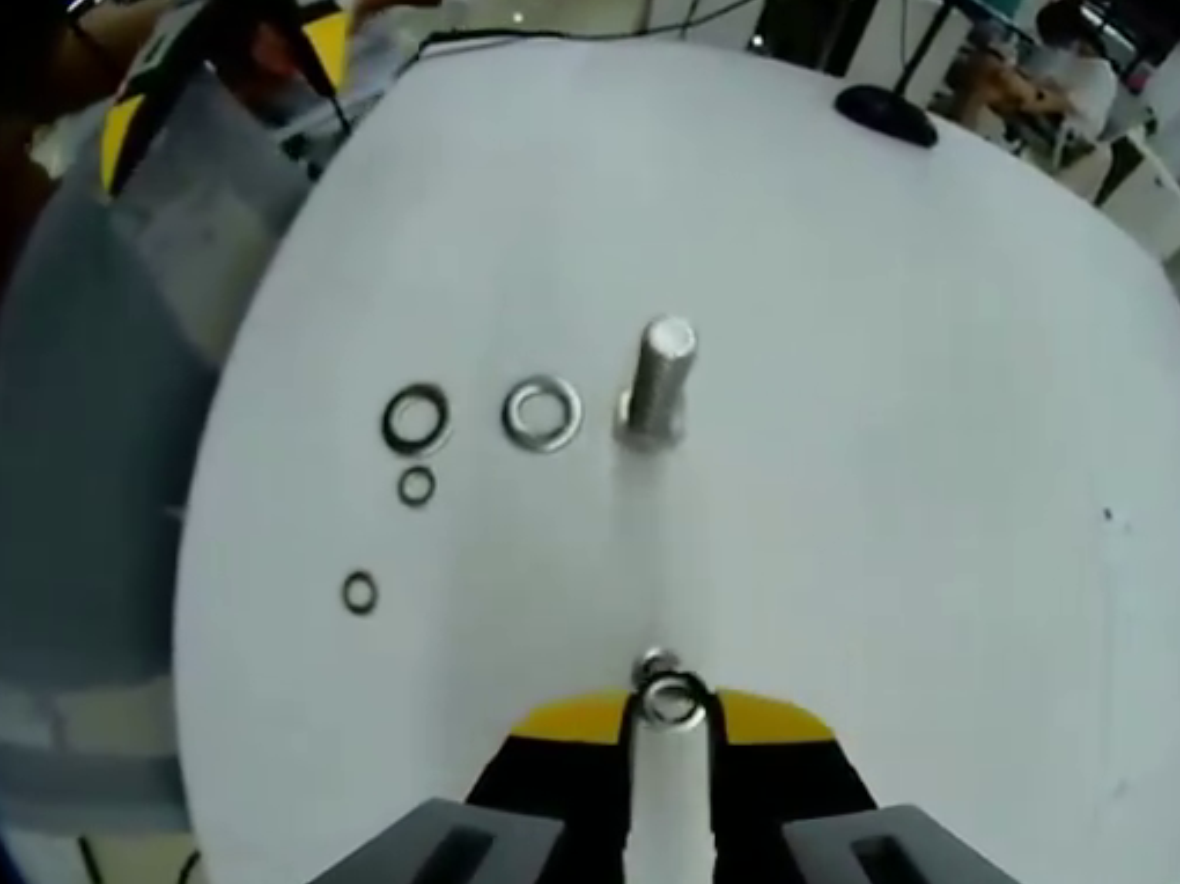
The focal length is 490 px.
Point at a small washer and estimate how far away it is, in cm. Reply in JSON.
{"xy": [544, 385], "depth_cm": 21.3}
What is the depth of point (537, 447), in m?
0.204
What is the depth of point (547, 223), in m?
0.244
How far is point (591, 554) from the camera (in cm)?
19.3
